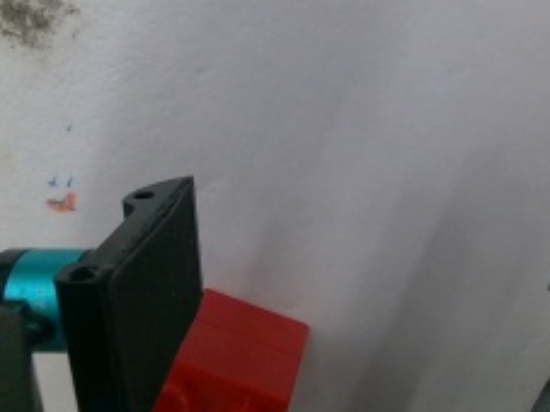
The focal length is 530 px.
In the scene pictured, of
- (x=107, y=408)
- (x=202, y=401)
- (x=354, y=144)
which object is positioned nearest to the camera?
(x=107, y=408)

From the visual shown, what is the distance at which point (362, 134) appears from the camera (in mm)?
132

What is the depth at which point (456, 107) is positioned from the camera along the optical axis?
0.126m

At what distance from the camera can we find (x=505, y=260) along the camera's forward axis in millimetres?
131

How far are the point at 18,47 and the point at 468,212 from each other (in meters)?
0.127

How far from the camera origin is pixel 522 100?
0.123 metres

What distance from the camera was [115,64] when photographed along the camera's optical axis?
0.464ft

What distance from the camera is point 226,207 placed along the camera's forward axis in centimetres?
14.3

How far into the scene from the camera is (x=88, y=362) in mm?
72

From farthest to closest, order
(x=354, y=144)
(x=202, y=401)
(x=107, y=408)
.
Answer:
(x=354, y=144) → (x=202, y=401) → (x=107, y=408)

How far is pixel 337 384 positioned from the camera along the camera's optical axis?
14.7cm

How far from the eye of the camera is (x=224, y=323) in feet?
0.435

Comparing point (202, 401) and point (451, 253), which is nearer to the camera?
point (202, 401)

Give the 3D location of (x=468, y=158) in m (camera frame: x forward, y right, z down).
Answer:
(0.128, 0.049, -0.012)

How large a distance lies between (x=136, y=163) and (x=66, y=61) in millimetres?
32

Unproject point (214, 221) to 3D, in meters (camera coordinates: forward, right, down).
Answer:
(0.144, -0.016, 0.004)

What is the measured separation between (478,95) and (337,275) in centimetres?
5.9

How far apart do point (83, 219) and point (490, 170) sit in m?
0.110

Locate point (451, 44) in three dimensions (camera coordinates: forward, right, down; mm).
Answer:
(124, 43, -39)

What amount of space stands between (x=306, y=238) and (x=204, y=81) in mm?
49

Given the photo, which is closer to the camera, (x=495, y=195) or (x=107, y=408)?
(x=107, y=408)

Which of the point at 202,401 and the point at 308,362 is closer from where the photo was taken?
the point at 202,401

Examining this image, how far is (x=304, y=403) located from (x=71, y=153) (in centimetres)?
9.4
